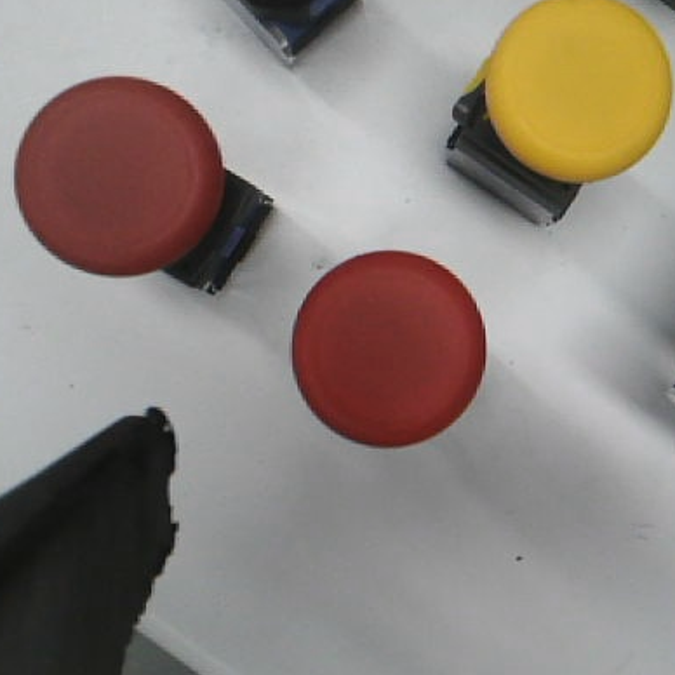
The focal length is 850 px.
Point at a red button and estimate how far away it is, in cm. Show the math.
Position in the image: (388, 331)
Endpoints: (388, 251), (388, 446)
Span in pixels = 446 − 251 = 195 px
True span ≈ 3.8 cm
Depth = focal length × true span / span in pixels = 850 × 3.8 / 195 = 16.6 cm
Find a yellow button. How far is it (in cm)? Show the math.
Position in the image: (578, 70)
Endpoints: (512, 154), (645, 21)
Span in pixels = √((645 − 512)² + (154 − 21)²) = 188 px
True span ≈ 3.8 cm
Depth = focal length × true span / span in pixels = 850 × 3.8 / 188 = 17.2 cm
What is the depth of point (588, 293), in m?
0.246
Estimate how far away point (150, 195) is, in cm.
16.2
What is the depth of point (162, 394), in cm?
23.4
